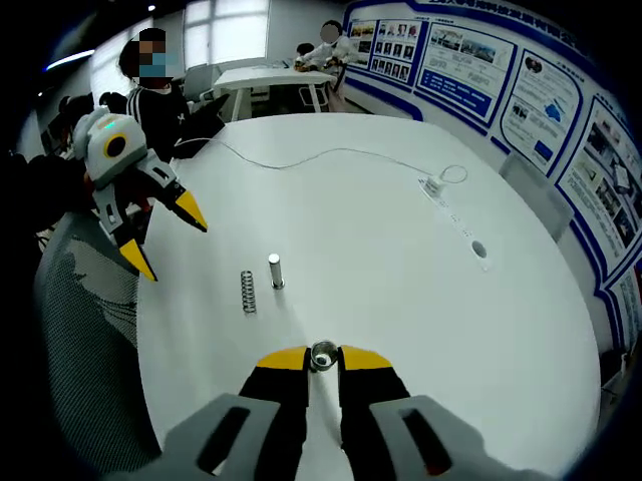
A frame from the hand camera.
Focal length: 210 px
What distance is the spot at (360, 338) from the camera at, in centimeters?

The spot at (360, 338) sits about 23.0 cm away.

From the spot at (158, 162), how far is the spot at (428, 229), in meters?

The distance is about 0.429 m.

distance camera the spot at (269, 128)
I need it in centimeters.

The camera is 55.8 cm from the spot at (269, 128).

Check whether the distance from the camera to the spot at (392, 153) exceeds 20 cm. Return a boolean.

True

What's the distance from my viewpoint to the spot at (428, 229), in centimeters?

The camera is 35.7 cm from the spot at (428, 229).

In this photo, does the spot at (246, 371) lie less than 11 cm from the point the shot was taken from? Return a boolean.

False

